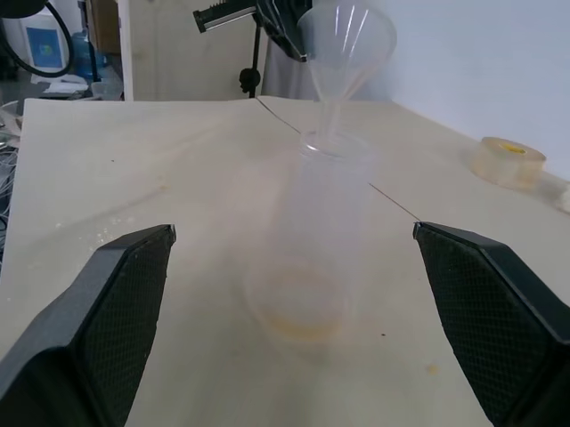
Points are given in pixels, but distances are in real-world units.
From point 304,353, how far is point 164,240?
16.8cm

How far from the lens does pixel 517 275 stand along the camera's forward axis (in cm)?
6.6

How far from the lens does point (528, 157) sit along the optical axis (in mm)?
565

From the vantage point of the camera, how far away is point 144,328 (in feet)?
0.25

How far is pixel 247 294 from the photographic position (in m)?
0.27

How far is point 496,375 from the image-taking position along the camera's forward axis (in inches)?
2.62

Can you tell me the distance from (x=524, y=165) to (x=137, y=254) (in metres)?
0.65

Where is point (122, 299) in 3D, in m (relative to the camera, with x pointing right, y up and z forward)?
(-0.030, -0.017, 0.068)

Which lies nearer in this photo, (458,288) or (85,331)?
(85,331)

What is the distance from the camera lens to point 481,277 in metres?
0.07

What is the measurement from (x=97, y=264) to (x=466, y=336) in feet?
0.26

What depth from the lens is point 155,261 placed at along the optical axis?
0.280 feet

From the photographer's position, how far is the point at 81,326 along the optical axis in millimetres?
57

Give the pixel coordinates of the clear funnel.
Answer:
[346, 40]

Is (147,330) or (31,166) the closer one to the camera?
(147,330)

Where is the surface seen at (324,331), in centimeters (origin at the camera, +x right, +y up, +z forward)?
(3.3, -8.5, 24.9)

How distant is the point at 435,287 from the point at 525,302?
0.099ft

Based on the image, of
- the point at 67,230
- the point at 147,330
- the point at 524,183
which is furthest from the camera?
the point at 524,183
